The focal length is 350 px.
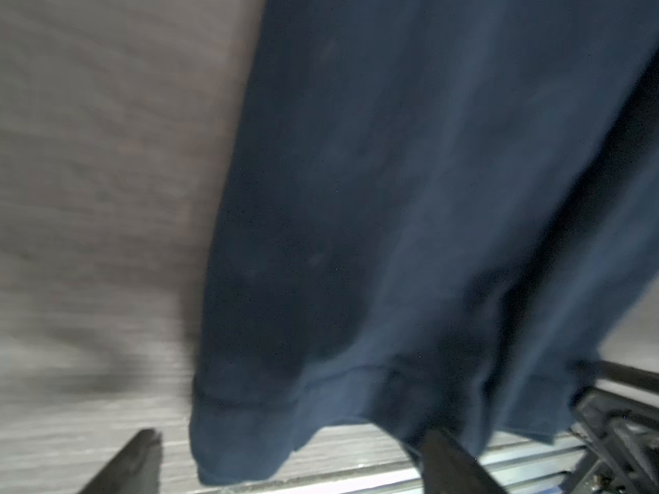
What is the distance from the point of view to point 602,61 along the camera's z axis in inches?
4.18

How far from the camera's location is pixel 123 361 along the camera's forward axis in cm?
9.1

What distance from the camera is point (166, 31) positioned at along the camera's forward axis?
0.220 feet

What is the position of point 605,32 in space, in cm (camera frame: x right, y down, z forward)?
(7.2, -5.3, 10.4)

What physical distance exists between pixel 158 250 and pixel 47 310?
0.030m

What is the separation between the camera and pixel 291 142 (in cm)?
8.3

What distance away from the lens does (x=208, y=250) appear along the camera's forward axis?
0.295ft

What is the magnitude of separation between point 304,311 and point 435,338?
5.7cm

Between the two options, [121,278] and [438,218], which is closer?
[121,278]

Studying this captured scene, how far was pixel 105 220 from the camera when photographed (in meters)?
0.075

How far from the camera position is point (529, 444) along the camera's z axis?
27.0cm

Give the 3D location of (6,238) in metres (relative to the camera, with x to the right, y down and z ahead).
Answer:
(-0.071, -0.002, 0.067)

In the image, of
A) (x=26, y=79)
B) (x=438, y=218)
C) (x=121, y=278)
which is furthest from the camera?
(x=438, y=218)

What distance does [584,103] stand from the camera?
109mm

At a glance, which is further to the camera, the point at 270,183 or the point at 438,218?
the point at 438,218

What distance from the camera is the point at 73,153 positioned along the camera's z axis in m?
0.067

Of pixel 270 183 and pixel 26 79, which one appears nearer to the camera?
pixel 26 79

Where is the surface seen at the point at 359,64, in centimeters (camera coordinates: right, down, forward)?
(0.6, -3.9, 8.1)

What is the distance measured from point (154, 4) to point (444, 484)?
0.379ft

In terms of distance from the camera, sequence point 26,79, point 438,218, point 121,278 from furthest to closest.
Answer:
point 438,218 > point 121,278 > point 26,79

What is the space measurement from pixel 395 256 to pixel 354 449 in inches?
4.32

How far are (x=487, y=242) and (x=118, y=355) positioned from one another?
11.7 centimetres

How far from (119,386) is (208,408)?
0.027 metres
